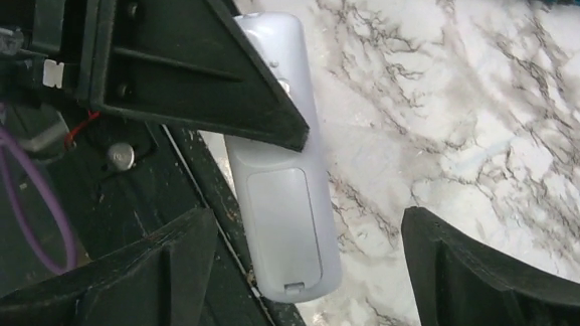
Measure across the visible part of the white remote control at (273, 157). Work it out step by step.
Actual size ≈ 4.3 cm
Endpoints: (230, 165), (321, 150)
Size in pixels = √((321 - 230)² + (165 - 150)²) = 92 px
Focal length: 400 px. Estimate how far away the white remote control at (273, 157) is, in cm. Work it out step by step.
Depth = focal length × actual size / size in pixels = 400 × 4.3 / 92 = 18.7 cm
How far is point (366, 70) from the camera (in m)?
0.39
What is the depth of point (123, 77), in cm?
15.1
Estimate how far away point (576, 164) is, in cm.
35.6
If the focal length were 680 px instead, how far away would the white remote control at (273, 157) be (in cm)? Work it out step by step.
Depth = focal length × actual size / size in pixels = 680 × 4.3 / 92 = 31.8 cm
